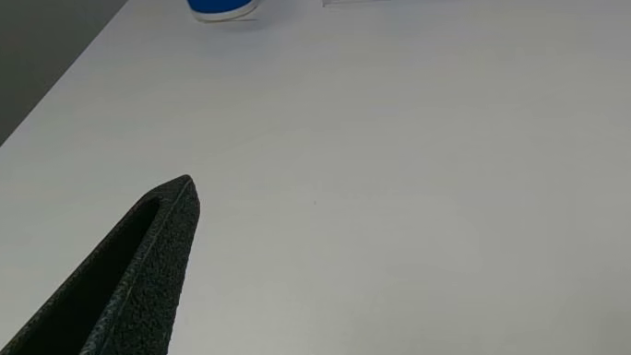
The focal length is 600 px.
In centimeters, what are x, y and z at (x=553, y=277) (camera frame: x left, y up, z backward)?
(-10.9, -4.6, -26.0)

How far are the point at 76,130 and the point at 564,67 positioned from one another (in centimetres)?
33.8

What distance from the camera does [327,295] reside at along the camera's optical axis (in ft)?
0.903

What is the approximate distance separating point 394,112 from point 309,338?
178mm

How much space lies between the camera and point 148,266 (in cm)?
9.9

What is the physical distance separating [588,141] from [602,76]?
7.7cm

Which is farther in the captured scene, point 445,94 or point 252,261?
point 445,94

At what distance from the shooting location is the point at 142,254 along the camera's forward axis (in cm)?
9.9

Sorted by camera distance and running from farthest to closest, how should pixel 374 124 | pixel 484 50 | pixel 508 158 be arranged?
pixel 484 50, pixel 374 124, pixel 508 158

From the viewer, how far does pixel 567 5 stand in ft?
1.552

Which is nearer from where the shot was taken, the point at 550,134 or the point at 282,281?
the point at 282,281

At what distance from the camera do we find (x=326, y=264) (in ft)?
0.956

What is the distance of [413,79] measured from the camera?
416 millimetres

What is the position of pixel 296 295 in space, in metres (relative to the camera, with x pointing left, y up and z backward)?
(0.008, -0.055, -0.279)

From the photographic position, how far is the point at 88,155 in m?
0.402

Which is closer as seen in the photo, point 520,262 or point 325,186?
point 520,262

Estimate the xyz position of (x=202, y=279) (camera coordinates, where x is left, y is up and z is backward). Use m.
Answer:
(0.054, -0.050, -0.298)

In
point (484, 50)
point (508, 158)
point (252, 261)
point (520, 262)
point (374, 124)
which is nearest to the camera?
point (520, 262)

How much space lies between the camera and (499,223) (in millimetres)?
292

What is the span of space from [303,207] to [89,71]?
10.21 inches

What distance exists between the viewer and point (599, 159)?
1.042 feet

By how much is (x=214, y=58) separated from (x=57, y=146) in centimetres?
13.5

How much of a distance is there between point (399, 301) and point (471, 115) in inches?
6.08
